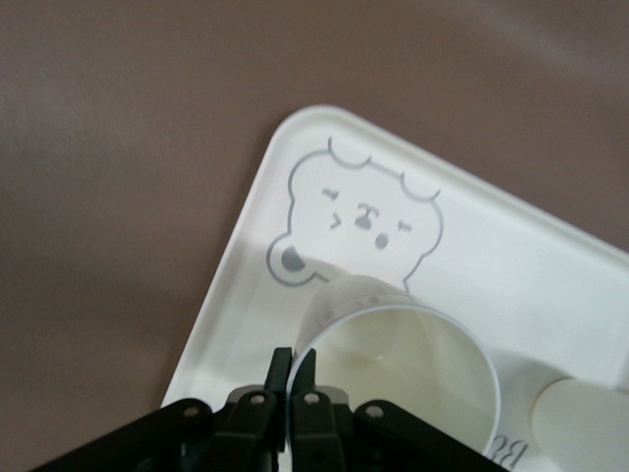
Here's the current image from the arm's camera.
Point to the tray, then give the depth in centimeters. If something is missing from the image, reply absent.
(296,158), 21.8 centimeters

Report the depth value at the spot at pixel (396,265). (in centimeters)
23.6

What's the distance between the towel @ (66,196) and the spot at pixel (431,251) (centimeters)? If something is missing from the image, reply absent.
absent

